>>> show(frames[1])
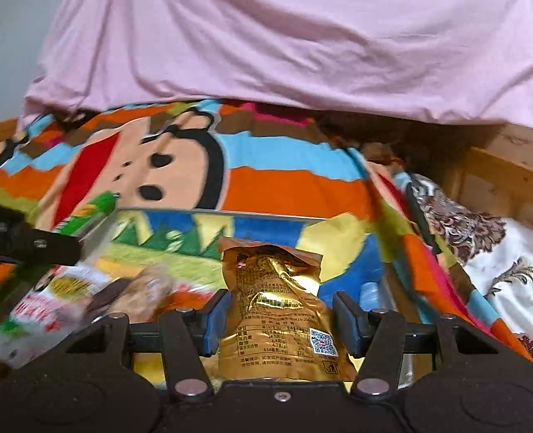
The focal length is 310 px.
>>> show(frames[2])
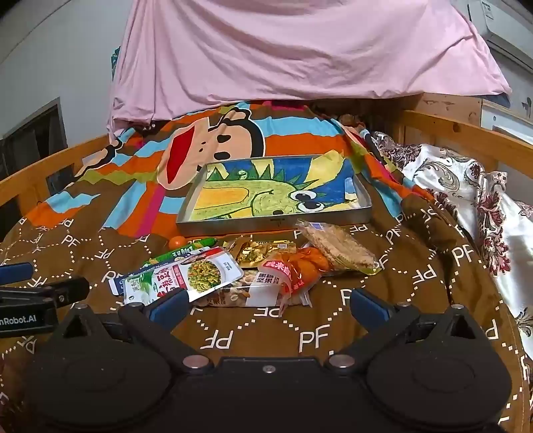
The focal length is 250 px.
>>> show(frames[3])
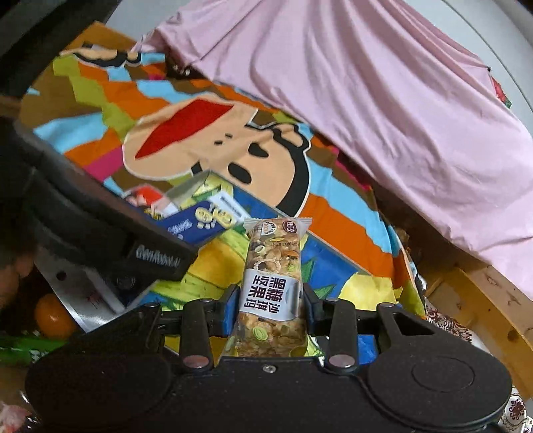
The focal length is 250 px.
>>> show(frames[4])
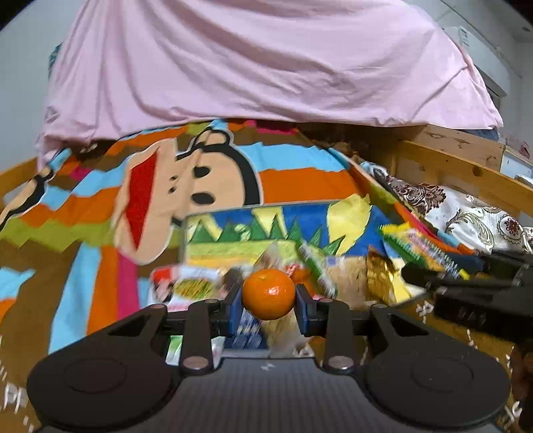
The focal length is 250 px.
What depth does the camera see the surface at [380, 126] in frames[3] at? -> 0.531 m
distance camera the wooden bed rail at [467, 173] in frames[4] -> 0.436 m
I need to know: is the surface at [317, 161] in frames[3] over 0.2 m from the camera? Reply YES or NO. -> YES
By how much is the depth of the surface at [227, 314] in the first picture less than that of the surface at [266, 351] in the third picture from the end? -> 0.098 m
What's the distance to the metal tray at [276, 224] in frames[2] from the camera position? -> 0.419 m
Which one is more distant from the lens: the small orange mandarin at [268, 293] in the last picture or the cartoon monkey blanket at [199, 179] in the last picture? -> The cartoon monkey blanket
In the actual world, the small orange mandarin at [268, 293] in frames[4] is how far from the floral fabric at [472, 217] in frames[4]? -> 0.472 m
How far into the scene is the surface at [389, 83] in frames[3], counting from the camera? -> 0.508 m
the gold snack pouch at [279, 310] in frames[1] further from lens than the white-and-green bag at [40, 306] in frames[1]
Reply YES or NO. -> NO
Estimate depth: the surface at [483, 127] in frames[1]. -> 0.492 m
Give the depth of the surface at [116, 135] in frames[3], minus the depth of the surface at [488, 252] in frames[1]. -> -0.062 m
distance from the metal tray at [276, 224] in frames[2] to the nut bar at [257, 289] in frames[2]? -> 0.166 m
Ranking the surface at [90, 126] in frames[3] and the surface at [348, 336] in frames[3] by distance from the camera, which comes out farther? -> The surface at [90, 126] in frames[3]
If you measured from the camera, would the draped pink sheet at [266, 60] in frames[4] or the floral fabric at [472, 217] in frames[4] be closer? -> The floral fabric
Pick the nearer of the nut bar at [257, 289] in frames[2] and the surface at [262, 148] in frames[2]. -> The nut bar at [257, 289] in frames[2]
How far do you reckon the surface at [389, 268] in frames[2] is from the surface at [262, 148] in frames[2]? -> 0.489 m
